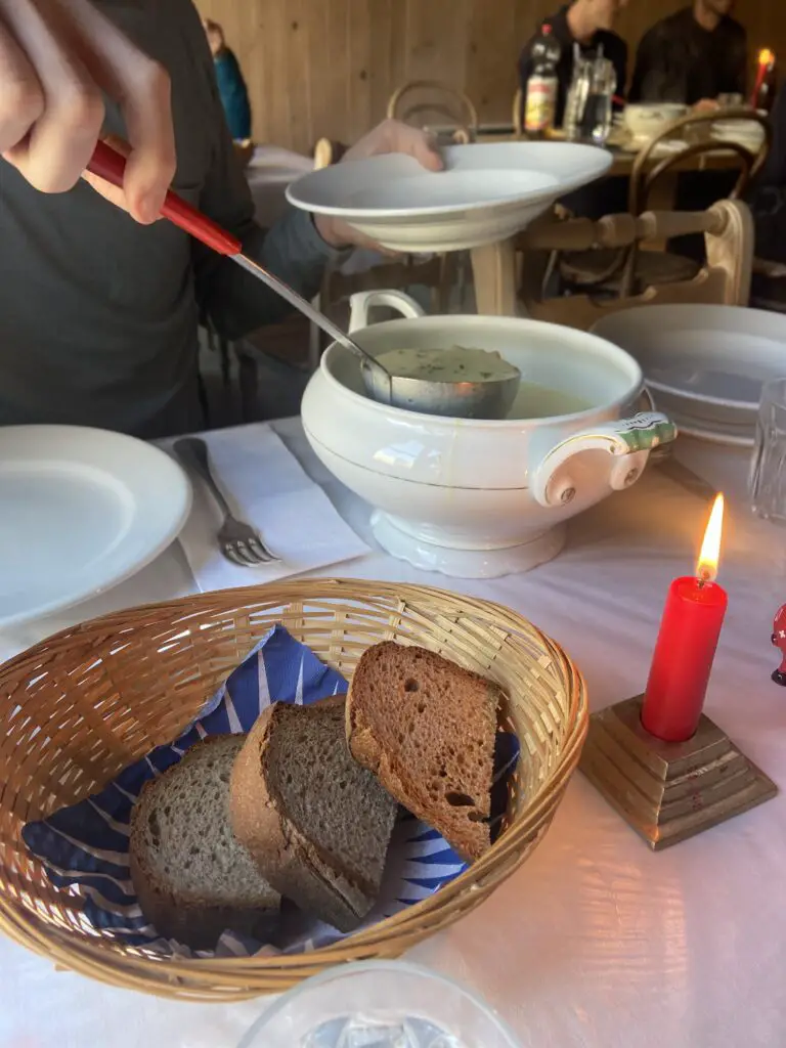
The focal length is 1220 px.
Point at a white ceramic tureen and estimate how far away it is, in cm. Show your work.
Location: (482, 462)
Opposite edges: (309, 439), (670, 439)
Apparent size = 670 − 309 = 361 px
Actual size ≈ 21.4 cm
Distance from the camera = focal length × actual size / apparent size = 1220 × 21.4 / 361 = 72.3 cm
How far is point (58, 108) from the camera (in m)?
0.640
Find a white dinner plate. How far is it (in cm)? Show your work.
Location: (450, 191)
Opposite edges: (291, 202), (608, 167)
Apparent size = √((608 − 291)² + (202 − 167)²) = 319 px
Actual size ≈ 23.1 cm
Distance from the camera = focal length × actual size / apparent size = 1220 × 23.1 / 319 = 88.3 cm
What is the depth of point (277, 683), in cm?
64.5
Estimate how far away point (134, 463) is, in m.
0.818
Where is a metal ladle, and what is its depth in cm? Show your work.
Location: (372, 367)
Opposite edges: (91, 161), (504, 416)
Apparent size = √((504 − 91)² + (416 − 161)²) = 485 px
Actual size ≈ 29.2 cm
Distance from the camera = focal length × actual size / apparent size = 1220 × 29.2 / 485 = 73.5 cm
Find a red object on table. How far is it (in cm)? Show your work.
Location: (688, 644)
Opposite edges: (664, 740), (722, 494)
Apparent size = √((722 − 664)² + (740 − 494)²) = 253 px
Actual size ≈ 12.0 cm
Distance from the camera = focal length × actual size / apparent size = 1220 × 12.0 / 253 = 57.9 cm
